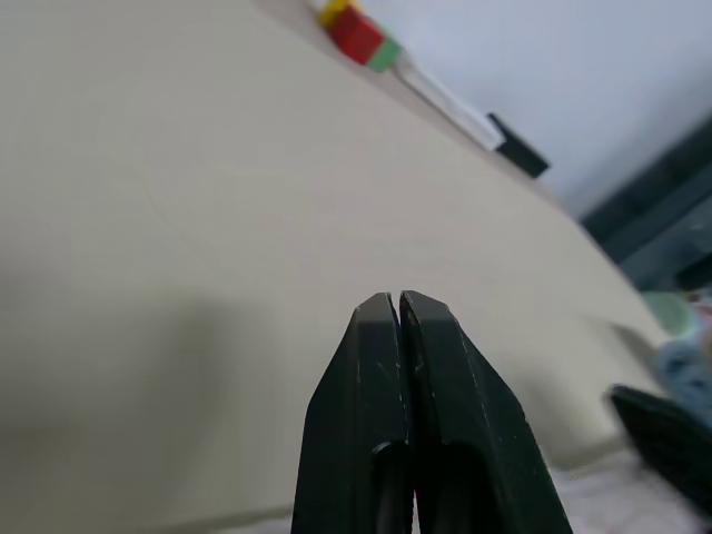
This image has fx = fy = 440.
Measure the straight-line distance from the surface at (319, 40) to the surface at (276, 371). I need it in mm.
Around 422 millimetres.
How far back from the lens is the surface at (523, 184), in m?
Somewhere near 0.72 metres.
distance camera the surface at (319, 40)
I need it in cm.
Around 45 centimetres.
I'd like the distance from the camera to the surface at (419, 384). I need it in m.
It's 0.07 metres away.
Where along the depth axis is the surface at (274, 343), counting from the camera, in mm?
It's roughly 128 millimetres from the lens.
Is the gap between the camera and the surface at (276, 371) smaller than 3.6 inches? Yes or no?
no
